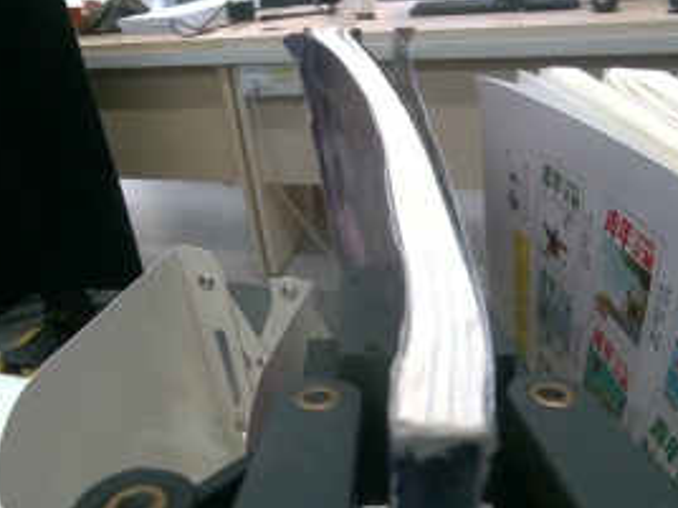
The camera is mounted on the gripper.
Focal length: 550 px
How far back from the lens is point (x=203, y=375), in metres? A rough figure will do. Tell me briefly.
Answer:
The camera depth at point (x=203, y=375) is 0.3 m.
How far back from the lens is point (x=188, y=221), in metres? A rough figure will do. Tell me briefly.
Answer:
The camera depth at point (x=188, y=221) is 2.2 m.
How far back from the lens is point (x=150, y=130), in metres? A rough figure will do. Tell me briefly.
Answer:
The camera depth at point (x=150, y=130) is 1.6 m.
